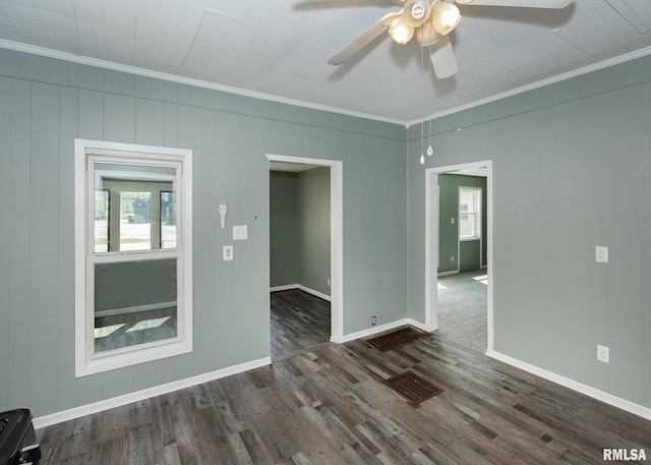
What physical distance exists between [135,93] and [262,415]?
2.75 metres

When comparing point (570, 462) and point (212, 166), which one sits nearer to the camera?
point (570, 462)

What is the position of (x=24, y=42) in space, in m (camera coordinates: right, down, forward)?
(-2.04, -1.29, 2.25)

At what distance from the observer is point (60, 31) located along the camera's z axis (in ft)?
6.93

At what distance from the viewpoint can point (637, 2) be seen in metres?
1.85

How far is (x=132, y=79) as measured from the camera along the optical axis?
8.75 feet

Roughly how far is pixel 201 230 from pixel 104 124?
1.10 meters

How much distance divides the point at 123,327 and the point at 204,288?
70 cm

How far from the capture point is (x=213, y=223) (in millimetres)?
3041

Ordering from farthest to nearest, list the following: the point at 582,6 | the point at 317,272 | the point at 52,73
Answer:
the point at 317,272
the point at 52,73
the point at 582,6

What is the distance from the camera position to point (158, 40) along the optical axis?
7.31 feet

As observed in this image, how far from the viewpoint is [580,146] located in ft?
9.18

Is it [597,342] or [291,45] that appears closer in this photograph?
[291,45]

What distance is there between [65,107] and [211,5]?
1.45 meters

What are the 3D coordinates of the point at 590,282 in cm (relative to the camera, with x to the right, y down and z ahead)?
(221, 42, 276)

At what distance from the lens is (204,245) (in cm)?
300

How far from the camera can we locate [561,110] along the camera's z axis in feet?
9.51

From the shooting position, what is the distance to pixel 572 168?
9.36 ft

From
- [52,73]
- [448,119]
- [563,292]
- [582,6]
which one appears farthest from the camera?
[448,119]

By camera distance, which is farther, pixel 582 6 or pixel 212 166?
pixel 212 166

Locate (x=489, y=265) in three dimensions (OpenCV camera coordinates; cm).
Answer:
(176, 35, 353)

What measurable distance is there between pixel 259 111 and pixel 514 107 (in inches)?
97.9

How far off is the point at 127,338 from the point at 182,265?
0.74m
